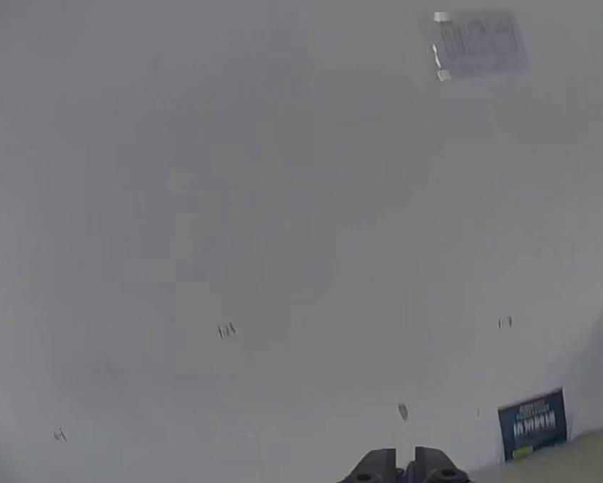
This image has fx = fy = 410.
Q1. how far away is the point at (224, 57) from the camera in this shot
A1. roughly 863 millimeters

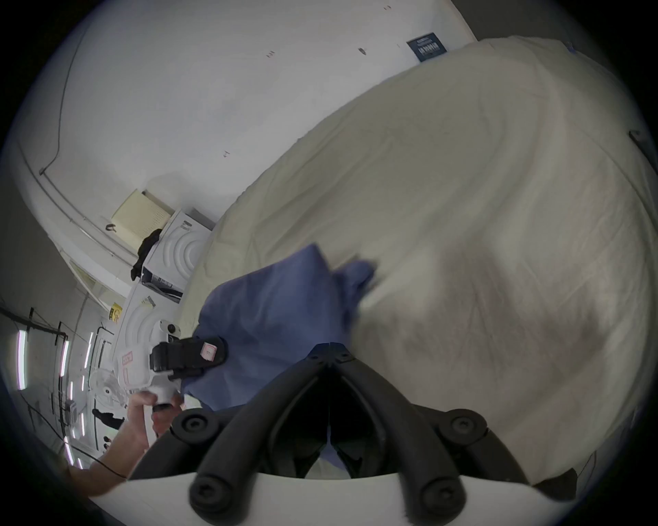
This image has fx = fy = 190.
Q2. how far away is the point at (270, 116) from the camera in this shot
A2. roughly 830 millimeters

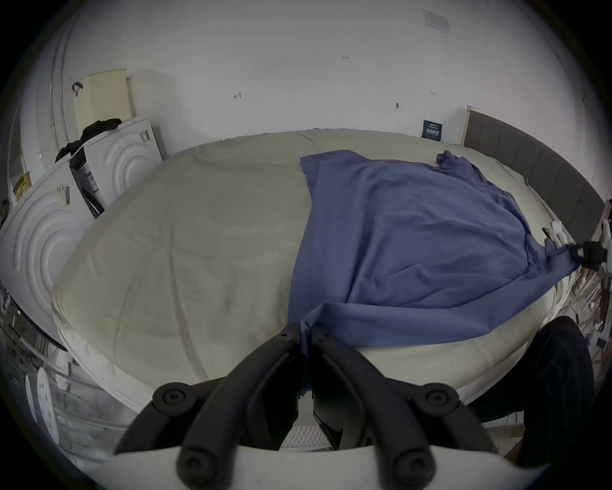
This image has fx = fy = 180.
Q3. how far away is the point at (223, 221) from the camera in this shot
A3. roughly 277 millimeters

